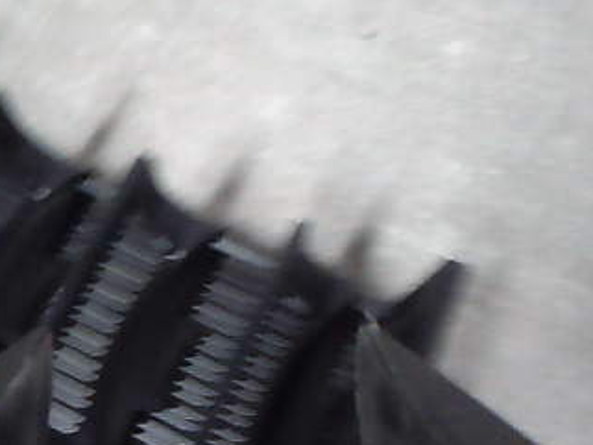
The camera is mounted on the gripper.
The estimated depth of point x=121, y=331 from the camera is 308 mm.
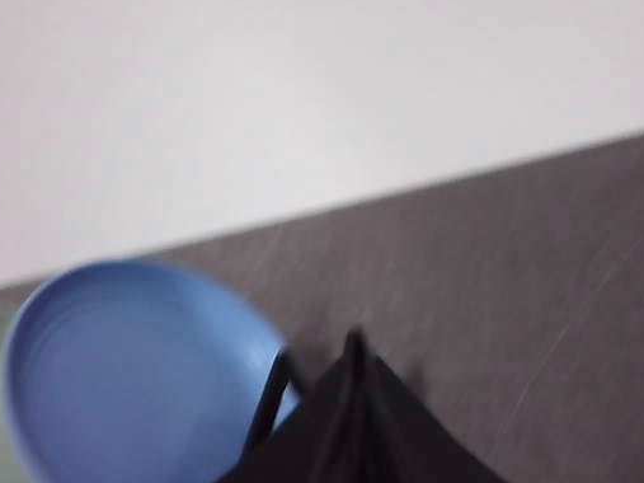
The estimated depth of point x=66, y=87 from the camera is 781 mm.
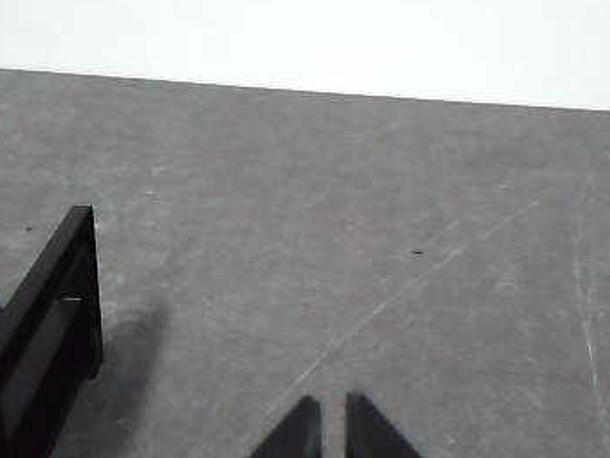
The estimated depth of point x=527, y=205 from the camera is 540 mm.
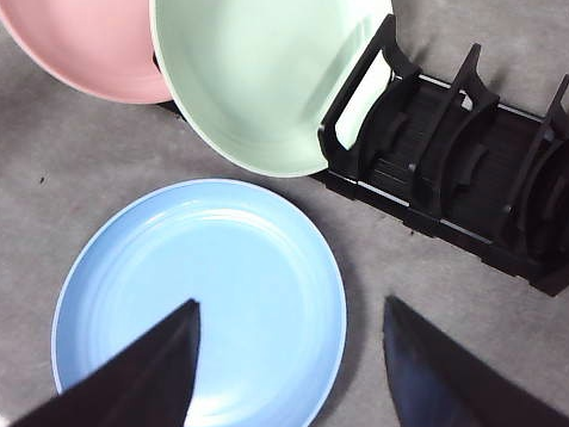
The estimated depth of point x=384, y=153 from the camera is 406 mm.
